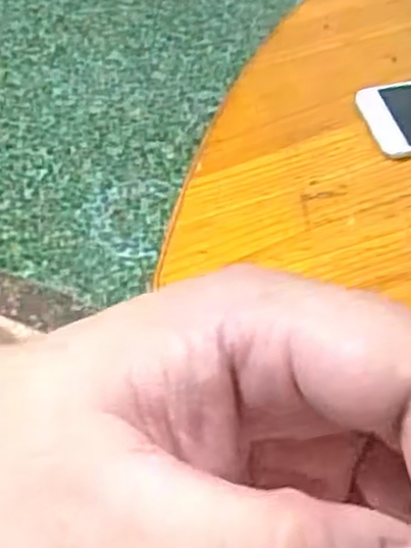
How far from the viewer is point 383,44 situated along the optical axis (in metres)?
0.560

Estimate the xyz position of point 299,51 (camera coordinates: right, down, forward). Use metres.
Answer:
(0.068, -0.161, 0.558)

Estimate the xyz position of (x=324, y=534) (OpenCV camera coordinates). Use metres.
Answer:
(0.020, 0.043, 0.128)

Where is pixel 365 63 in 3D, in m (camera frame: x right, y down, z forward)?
(0.115, -0.150, 0.550)

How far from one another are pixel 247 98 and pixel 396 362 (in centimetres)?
41.6

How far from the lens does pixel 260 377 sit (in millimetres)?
146

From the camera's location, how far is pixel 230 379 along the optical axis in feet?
0.485

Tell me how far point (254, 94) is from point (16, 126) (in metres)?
1.179

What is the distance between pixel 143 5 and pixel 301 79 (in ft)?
4.800

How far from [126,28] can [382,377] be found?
1802 millimetres

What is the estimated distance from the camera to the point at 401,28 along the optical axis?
0.570m

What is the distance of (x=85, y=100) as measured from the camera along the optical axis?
1.664m

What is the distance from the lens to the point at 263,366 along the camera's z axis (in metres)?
0.145

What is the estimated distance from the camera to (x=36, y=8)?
6.167 ft

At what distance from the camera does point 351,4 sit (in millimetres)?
583

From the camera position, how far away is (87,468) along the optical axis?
0.141m
